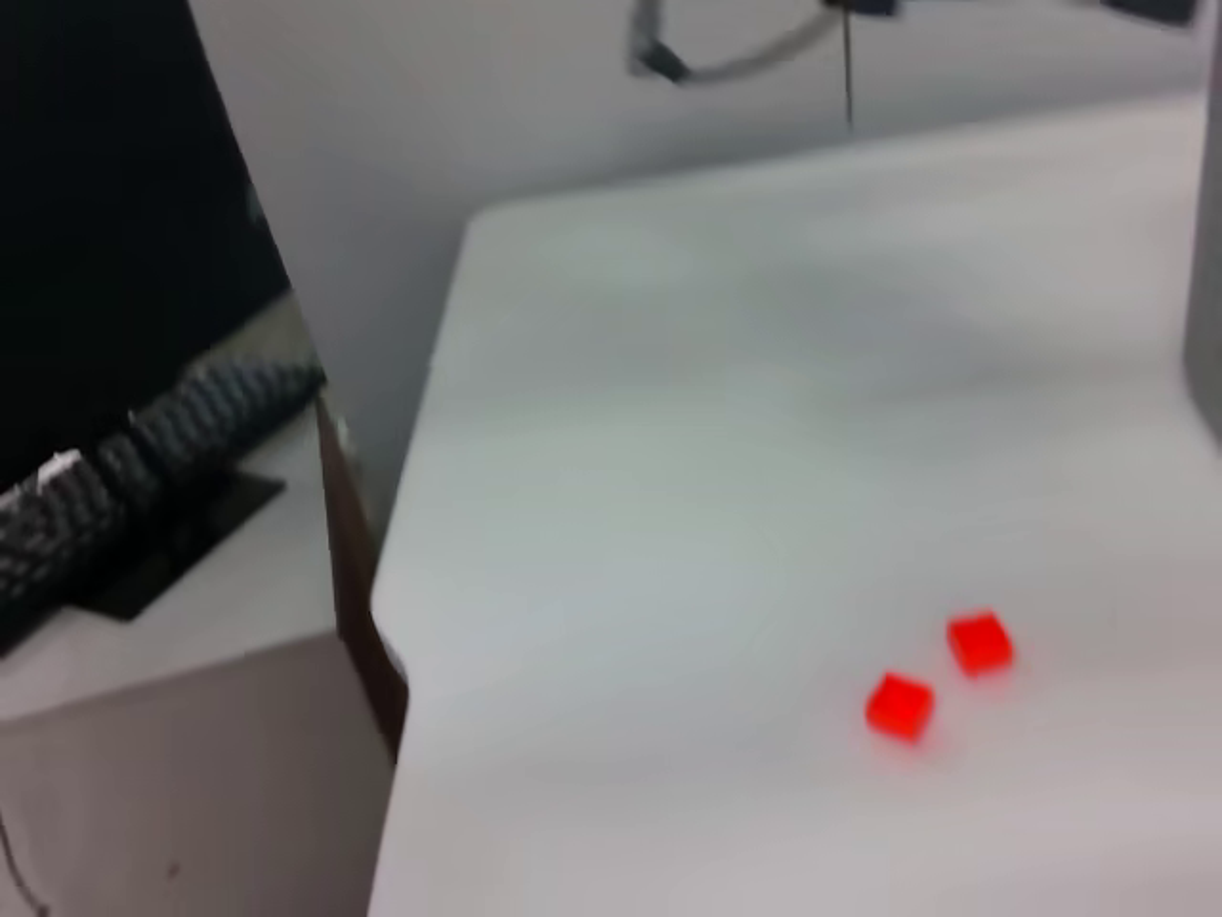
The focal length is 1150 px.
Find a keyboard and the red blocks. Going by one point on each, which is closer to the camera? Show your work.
Keyboard: pixel (174, 440), depth ≈ 95.4 cm
Red blocks: pixel (898, 705), depth ≈ 35.9 cm
Depths: 35.9 < 95.4
Closer to the camera: red blocks
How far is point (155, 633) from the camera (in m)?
0.828
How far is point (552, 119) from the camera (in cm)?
78.8
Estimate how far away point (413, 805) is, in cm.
37.5
